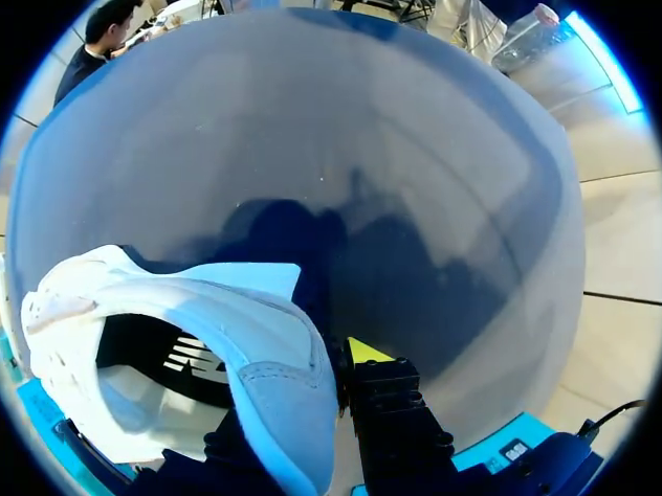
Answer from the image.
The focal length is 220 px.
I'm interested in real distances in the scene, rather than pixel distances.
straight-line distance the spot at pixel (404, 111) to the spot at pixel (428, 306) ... 17.8 cm.
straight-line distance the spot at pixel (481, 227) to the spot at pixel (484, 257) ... 3.0 cm.
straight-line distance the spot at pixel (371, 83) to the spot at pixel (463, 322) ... 24.7 cm.
